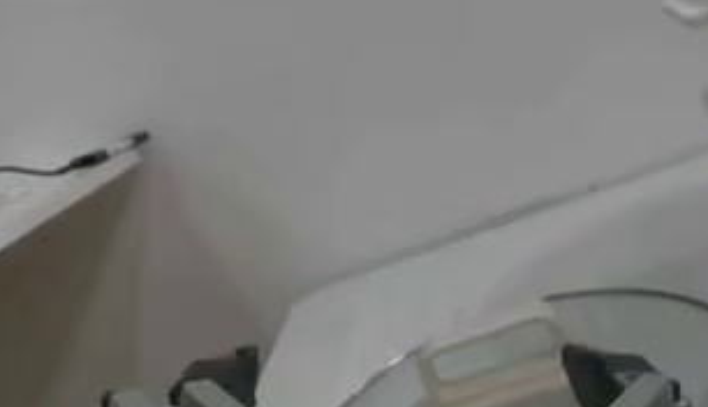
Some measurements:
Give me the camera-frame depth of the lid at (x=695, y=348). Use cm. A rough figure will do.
45 centimeters
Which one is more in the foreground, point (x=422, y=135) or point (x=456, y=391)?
point (x=456, y=391)
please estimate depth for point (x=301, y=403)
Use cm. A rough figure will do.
58 centimeters
